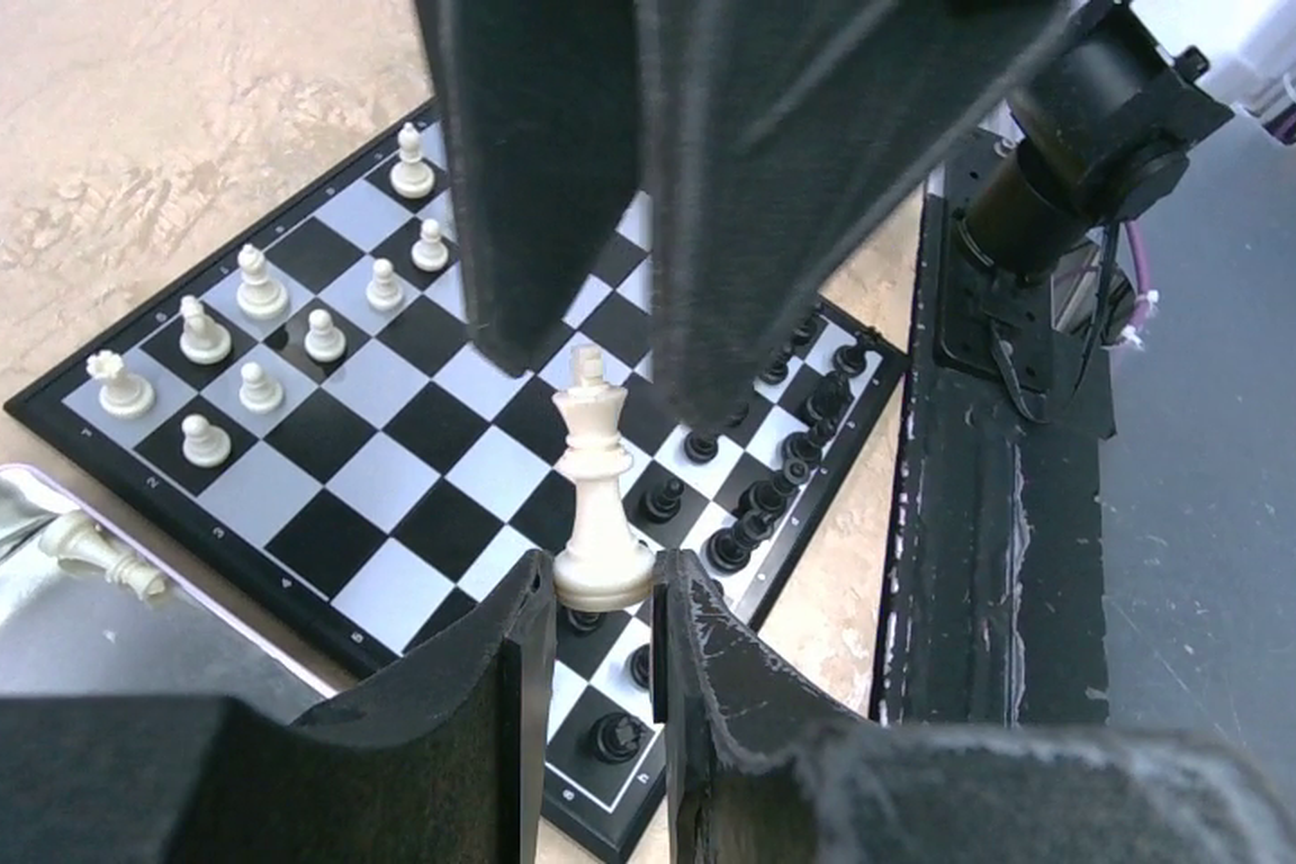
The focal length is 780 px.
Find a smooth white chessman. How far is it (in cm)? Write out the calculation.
Location: (123, 386)
Edge pixels: (87, 360), (144, 412)
Size in the image = √((144 − 87)² + (412 − 360)²) = 77 px
Real size ≈ 2.8 cm
Distance from the camera = focal length × real size / size in the image = 780 × 2.8 / 77 = 28.4 cm
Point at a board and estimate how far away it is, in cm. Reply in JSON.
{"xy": [378, 499], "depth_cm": 30.3}
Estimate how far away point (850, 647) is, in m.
0.345
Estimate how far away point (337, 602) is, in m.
0.283
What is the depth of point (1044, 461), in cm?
41.0
